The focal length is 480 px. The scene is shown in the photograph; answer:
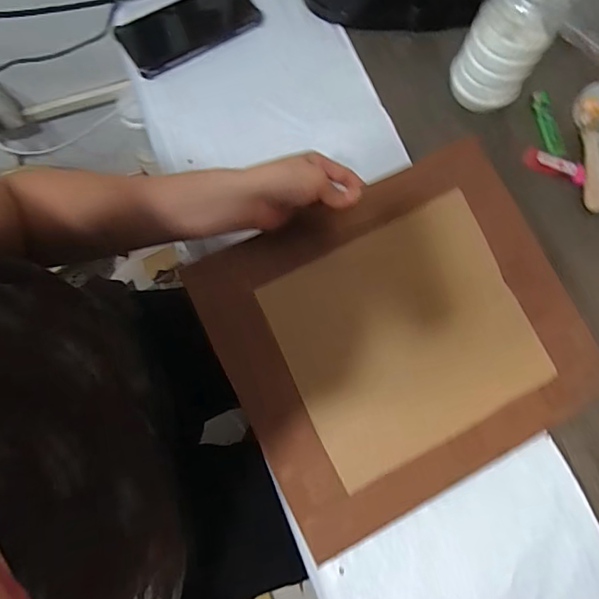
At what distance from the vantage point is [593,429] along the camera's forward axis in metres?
0.47

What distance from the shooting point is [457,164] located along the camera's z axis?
1.596ft

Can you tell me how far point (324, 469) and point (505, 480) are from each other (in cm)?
17.1

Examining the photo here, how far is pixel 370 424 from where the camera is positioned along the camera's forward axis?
0.45 metres

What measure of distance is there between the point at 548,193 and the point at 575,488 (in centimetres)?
30.7

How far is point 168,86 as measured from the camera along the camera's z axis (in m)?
0.57

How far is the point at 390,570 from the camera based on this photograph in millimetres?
433

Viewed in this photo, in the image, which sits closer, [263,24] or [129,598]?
[129,598]

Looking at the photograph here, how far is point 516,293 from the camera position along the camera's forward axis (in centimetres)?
49.4

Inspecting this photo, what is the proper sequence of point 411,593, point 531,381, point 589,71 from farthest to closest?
1. point 589,71
2. point 531,381
3. point 411,593

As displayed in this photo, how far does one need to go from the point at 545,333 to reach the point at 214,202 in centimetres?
35.2

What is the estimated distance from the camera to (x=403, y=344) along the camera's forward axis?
464 millimetres

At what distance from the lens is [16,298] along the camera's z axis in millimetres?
282

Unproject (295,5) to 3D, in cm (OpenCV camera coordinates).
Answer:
(-0.5, -37.5, 60.1)

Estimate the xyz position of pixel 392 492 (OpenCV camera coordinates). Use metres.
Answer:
(0.085, 0.175, 0.444)

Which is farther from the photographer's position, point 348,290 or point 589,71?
point 589,71

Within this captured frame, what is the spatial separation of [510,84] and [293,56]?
0.828 ft

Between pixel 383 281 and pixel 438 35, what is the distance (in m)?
0.35

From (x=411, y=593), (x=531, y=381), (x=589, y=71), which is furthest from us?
(x=589, y=71)

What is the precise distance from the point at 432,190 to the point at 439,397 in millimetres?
206

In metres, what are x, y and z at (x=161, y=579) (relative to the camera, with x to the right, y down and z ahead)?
(-0.090, 0.183, 0.325)

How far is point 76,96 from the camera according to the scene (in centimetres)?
90.4

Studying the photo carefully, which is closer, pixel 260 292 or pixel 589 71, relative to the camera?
pixel 260 292
